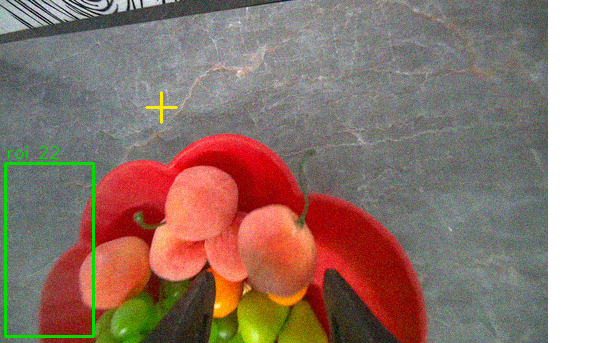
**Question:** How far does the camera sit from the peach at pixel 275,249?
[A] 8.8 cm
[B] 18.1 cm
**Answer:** A

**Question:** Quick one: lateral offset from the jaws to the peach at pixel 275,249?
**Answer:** right by 0.5 cm

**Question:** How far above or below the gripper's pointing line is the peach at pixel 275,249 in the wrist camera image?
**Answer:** up by 1.8 cm

